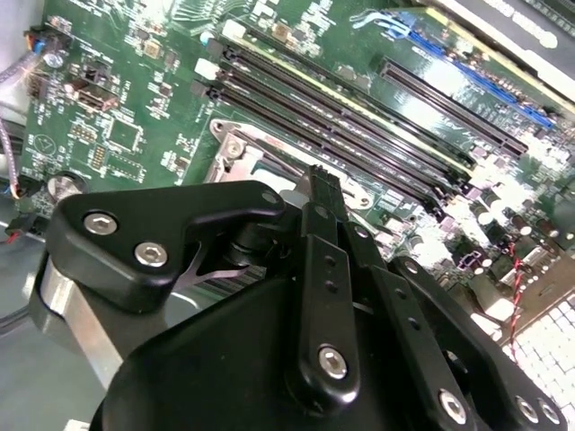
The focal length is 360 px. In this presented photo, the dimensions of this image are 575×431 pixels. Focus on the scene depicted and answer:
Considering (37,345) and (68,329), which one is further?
(37,345)

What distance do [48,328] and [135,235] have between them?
30 mm

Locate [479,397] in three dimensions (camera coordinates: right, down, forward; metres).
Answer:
(0.047, 0.045, 0.086)

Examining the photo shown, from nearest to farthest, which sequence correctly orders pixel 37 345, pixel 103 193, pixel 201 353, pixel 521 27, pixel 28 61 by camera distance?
pixel 201 353
pixel 103 193
pixel 521 27
pixel 28 61
pixel 37 345

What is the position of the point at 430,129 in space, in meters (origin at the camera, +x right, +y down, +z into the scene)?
(0.076, -0.045, 0.188)

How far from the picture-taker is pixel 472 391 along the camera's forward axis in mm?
88

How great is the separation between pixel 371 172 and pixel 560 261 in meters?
0.12

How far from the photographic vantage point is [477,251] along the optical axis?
0.694 feet

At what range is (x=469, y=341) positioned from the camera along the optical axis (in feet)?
0.31

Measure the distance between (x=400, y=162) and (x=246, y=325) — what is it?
15.1cm

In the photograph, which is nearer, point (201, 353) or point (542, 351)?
point (201, 353)

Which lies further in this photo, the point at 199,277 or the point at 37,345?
the point at 37,345

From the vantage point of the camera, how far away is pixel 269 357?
0.07 metres

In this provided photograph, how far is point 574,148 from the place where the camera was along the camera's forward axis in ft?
0.63

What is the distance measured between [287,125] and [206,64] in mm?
51

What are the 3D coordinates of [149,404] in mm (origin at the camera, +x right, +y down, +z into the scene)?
(-20, 28, 51)

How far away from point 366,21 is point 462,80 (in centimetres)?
6.2

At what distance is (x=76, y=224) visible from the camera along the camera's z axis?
7.1cm

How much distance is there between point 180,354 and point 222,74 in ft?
0.45

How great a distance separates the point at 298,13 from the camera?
0.537 ft

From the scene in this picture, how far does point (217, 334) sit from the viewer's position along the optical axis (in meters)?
0.07

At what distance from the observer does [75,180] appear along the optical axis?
208 mm

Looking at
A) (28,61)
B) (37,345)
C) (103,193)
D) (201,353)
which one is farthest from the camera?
(37,345)
